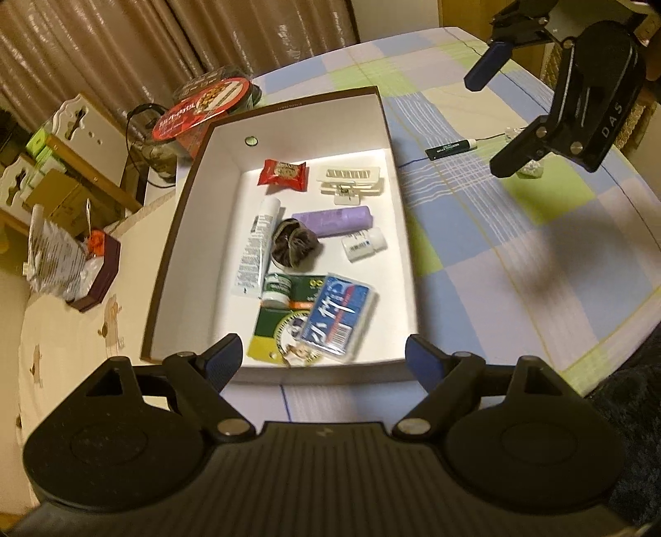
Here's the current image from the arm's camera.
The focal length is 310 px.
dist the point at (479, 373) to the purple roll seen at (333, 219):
31 cm
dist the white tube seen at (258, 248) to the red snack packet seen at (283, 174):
12 cm
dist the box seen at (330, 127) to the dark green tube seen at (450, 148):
18 cm
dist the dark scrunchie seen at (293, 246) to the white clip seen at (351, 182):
12 cm
